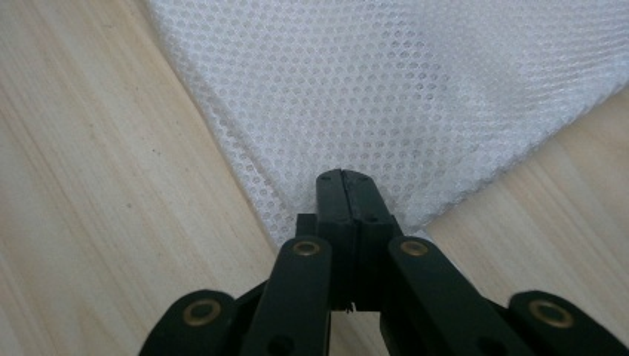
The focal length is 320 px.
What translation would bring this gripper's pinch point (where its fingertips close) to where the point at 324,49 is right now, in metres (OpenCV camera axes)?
(-0.005, -0.052, 0.002)

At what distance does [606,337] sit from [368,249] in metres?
0.038

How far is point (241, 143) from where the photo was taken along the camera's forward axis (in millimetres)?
116

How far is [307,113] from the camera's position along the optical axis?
0.360 feet

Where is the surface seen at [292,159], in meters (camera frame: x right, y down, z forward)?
(-0.007, -0.006, 0.107)

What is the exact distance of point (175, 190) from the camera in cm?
11.7

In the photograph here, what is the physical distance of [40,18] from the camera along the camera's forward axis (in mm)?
131

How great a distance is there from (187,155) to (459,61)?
10.3 cm

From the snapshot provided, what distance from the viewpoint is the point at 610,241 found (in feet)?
0.366

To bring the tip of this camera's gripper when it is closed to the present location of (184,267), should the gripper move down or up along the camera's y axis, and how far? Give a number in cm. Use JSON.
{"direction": "down", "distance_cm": 2.5}

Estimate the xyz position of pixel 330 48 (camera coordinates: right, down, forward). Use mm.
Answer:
(6, -46, 114)

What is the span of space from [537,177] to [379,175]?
0.060 metres

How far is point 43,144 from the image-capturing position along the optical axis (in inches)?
4.79

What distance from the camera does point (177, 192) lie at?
117mm

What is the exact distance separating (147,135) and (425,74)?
103 millimetres

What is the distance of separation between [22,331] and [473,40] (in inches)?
7.31

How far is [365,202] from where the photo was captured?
75mm

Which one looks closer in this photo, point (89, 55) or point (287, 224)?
point (287, 224)

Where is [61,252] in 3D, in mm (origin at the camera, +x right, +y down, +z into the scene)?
(-90, 27, 114)

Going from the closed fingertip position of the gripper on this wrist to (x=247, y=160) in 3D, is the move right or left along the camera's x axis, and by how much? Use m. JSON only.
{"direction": "left", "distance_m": 0.033}

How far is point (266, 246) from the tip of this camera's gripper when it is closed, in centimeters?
3.1

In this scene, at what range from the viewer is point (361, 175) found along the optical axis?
0.300ft

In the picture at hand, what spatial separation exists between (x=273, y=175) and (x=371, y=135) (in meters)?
0.035

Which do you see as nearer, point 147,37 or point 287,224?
point 287,224
